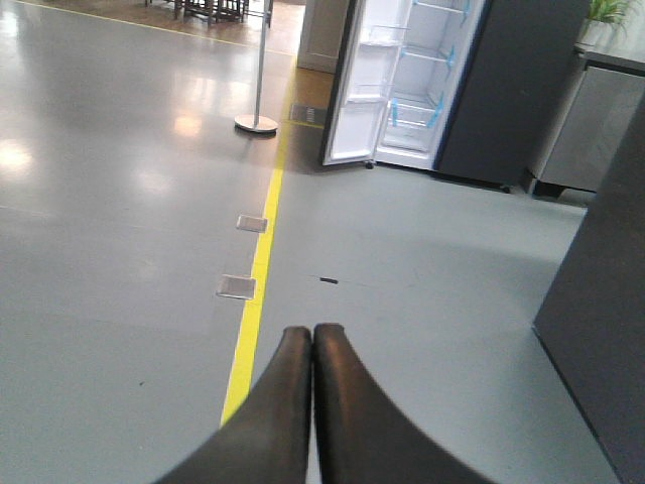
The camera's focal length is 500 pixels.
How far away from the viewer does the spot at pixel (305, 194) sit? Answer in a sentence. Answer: In camera coordinates, the spot at pixel (305, 194) has a depth of 2.4 m.
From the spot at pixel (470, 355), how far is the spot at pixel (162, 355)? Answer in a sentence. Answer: Going straight from the spot at pixel (470, 355) to the spot at pixel (162, 355) covers 0.9 m.
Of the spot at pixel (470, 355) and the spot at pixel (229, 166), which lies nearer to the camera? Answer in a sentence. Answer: From the camera's viewpoint, the closer of the spot at pixel (470, 355) and the spot at pixel (229, 166) is the spot at pixel (470, 355).
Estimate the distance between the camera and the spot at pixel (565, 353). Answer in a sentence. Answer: The spot at pixel (565, 353) appears at a camera distance of 1.5 m.
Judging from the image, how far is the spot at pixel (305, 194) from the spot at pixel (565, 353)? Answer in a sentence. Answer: Between the spot at pixel (305, 194) and the spot at pixel (565, 353), the distance is 1.3 m.
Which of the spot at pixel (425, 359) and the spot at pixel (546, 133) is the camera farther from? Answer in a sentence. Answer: Comparing the spot at pixel (546, 133) and the spot at pixel (425, 359), the more distant object is the spot at pixel (546, 133).
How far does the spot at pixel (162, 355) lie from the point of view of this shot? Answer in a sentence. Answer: Relative to the camera, the spot at pixel (162, 355) sits at a depth of 1.3 m.
